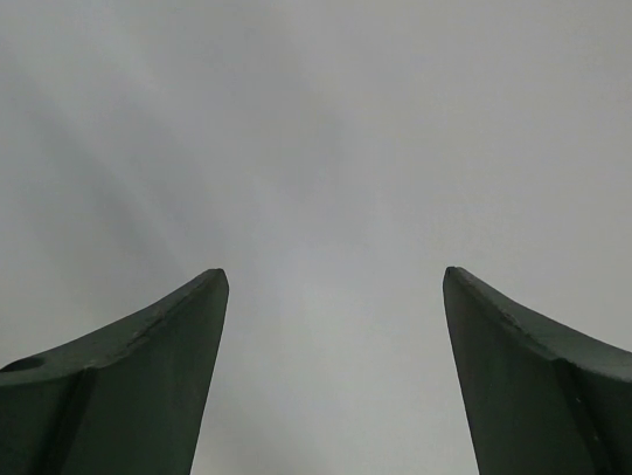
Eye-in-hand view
### Depth estimate for the point at [64, 364], please. Use millimetres.
76 millimeters.

### depth of the point at [334, 295]
Use millimetres.
283 millimeters.

### camera to the point at [131, 414] distance pls
Use millimetres.
84 millimeters.

### i need the depth for the point at [588, 54]
Use millimetres.
255 millimeters.

